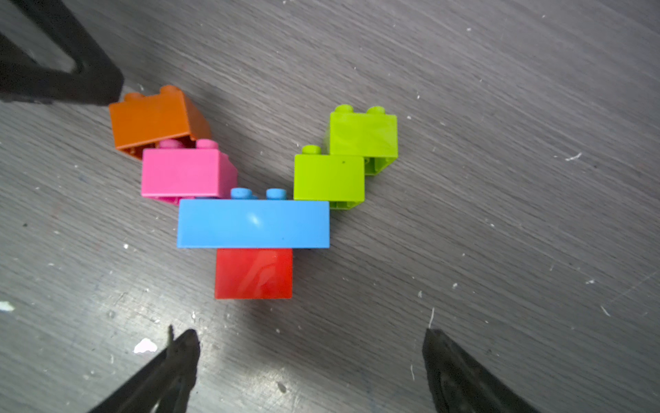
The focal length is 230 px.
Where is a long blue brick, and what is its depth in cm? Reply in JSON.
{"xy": [216, 222], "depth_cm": 9.5}
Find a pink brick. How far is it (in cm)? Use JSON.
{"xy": [182, 174], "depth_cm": 9.6}
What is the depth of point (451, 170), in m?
0.136
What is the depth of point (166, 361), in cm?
7.7
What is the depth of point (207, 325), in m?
0.120
